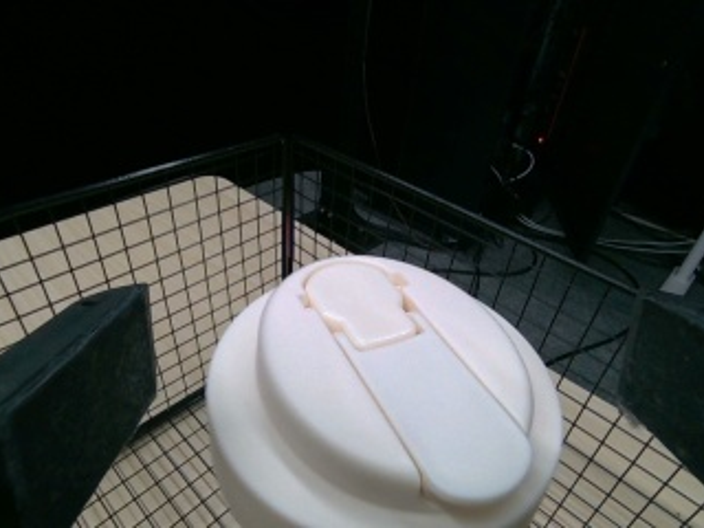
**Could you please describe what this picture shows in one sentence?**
A white container with a flip-top lid sits between the dark jaws of a gripper, inside a black wire mesh enclosure with a light wood-patterned surface and a dark background with cables.

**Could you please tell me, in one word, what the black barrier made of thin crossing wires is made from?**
Mesh

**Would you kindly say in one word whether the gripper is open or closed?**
Open

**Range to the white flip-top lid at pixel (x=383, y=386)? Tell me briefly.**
Depth: 101 mm.

